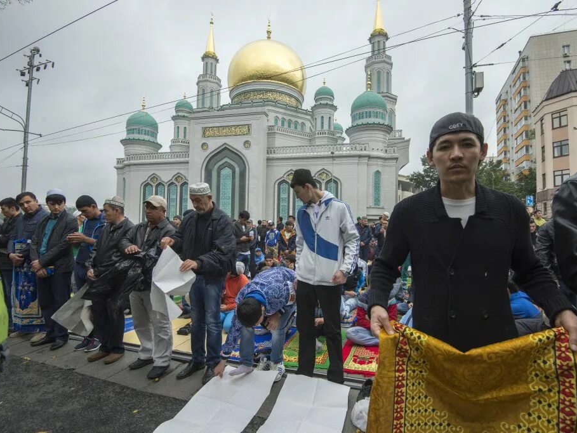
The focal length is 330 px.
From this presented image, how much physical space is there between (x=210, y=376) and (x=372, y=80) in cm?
2928

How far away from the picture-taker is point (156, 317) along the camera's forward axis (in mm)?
3398

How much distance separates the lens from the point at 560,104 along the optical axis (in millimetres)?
21830

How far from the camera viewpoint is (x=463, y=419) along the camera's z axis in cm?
132

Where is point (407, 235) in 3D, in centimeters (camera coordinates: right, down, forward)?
(55, 9, 151)

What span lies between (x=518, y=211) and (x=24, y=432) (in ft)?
11.6

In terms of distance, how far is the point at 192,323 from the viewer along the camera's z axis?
3.37 meters

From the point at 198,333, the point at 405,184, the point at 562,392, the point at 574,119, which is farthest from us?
the point at 405,184

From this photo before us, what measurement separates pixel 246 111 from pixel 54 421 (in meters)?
22.4

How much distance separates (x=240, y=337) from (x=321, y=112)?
2731 centimetres

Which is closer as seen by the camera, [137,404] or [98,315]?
[137,404]

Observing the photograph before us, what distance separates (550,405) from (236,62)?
1271 inches

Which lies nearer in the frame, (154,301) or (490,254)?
(490,254)

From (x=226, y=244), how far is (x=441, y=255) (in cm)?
230

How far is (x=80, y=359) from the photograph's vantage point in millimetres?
3794

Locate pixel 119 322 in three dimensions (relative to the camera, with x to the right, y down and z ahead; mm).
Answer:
(-1885, 1180, 3718)

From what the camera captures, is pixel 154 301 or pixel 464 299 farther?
pixel 154 301

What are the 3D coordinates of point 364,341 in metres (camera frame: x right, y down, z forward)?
(0.96, 1.58, 4.12)

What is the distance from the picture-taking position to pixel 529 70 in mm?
33419

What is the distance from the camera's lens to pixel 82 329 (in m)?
3.93

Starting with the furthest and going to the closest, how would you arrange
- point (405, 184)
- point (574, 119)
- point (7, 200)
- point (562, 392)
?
point (405, 184), point (574, 119), point (7, 200), point (562, 392)

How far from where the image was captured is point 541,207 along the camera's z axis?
23015mm

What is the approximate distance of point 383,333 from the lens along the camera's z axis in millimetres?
1369
